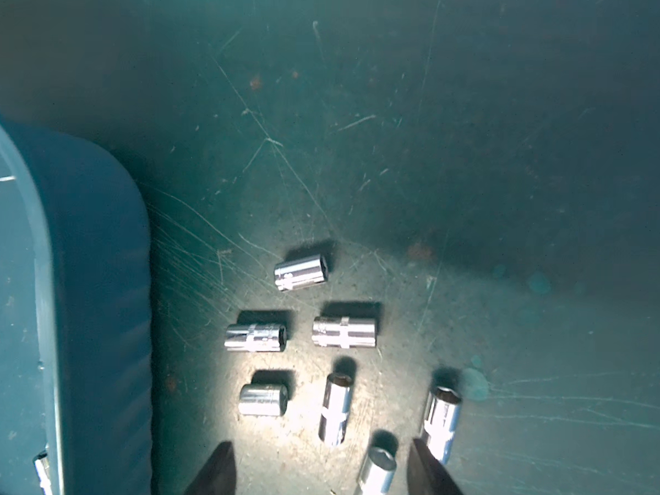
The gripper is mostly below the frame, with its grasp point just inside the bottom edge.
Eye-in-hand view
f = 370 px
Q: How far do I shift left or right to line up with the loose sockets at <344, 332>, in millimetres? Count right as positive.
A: 12
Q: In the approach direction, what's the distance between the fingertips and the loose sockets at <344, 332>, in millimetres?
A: 62
